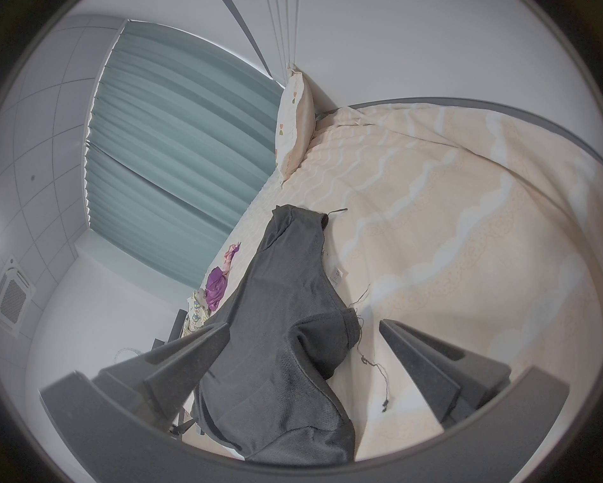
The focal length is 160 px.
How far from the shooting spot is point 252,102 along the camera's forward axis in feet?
3.73

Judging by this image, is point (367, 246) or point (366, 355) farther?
point (367, 246)

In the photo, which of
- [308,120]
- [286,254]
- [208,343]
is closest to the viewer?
[208,343]

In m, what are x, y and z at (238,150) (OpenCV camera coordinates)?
(-0.592, -0.862, 1.375)

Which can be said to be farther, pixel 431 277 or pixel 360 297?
pixel 360 297

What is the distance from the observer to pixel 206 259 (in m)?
2.14

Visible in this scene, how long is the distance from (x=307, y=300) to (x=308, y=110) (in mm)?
622

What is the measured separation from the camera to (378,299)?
11.8 cm

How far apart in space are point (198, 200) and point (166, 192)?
16.64 inches

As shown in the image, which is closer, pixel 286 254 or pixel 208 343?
pixel 208 343

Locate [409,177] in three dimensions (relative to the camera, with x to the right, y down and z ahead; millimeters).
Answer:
(119, -70, 154)

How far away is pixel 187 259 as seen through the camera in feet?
6.96

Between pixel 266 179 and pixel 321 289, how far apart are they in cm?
160.8

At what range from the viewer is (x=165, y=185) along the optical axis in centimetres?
145.9

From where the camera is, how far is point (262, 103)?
1157mm

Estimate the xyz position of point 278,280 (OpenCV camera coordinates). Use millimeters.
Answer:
(-38, 65, 270)

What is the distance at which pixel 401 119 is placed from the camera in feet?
0.62

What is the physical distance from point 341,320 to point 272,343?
0.13m

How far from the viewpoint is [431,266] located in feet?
0.32

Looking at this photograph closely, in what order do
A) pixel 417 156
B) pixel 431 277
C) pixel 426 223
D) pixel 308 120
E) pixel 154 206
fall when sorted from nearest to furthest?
pixel 431 277
pixel 426 223
pixel 417 156
pixel 308 120
pixel 154 206

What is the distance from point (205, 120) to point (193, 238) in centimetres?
141.6

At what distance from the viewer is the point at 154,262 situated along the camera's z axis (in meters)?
2.12

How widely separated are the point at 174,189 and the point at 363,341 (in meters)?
2.13
